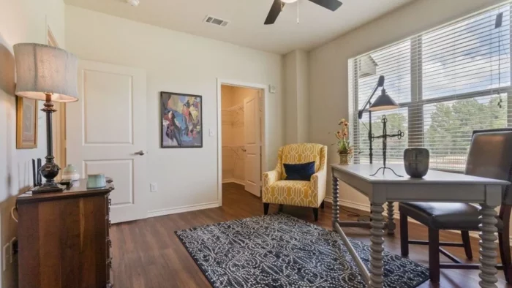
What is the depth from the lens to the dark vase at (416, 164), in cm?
139.4
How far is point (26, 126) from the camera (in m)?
1.54
